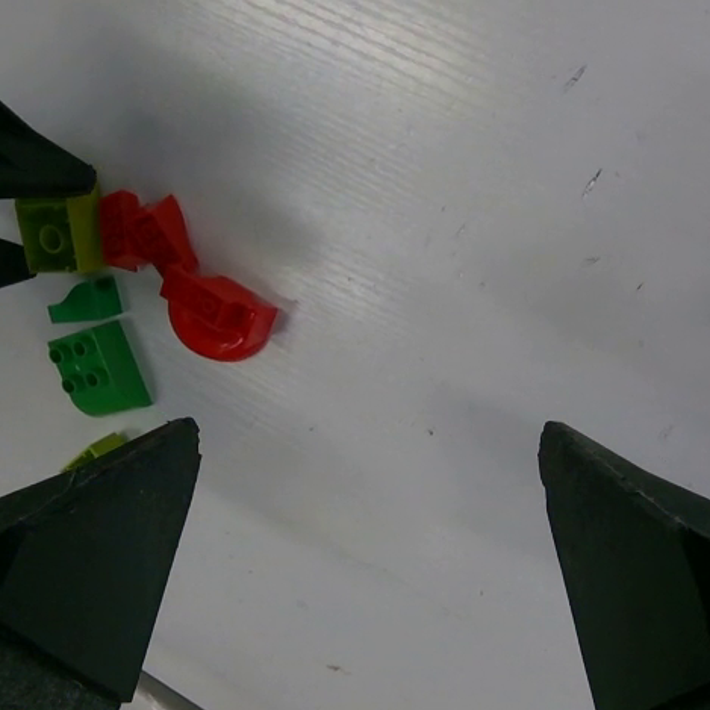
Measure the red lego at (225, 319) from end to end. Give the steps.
Real size ≈ 4.7 cm
Edges: (169, 301), (268, 334)
Apparent size = √((268 - 169)² + (334 - 301)²) = 104 px
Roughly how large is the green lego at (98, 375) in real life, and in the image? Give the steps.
Real size ≈ 4.3 cm
Edges: (81, 332), (114, 412)
Apparent size = √((114 - 81)² + (412 - 332)²) = 87 px
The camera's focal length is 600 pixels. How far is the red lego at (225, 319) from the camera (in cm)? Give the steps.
Distance from the camera = focal length · real size / apparent size = 600 · 4.7 / 104 = 27.1 cm
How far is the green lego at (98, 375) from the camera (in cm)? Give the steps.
Distance from the camera = focal length · real size / apparent size = 600 · 4.3 / 87 = 29.7 cm
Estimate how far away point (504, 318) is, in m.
0.241
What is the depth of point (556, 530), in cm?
13.4
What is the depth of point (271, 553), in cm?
31.6
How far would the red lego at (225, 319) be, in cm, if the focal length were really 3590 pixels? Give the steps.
Distance from the camera = focal length · real size / apparent size = 3590 · 4.7 / 104 = 162.2 cm
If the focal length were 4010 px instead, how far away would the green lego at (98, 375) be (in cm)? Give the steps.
Distance from the camera = focal length · real size / apparent size = 4010 · 4.3 / 87 = 198.2 cm
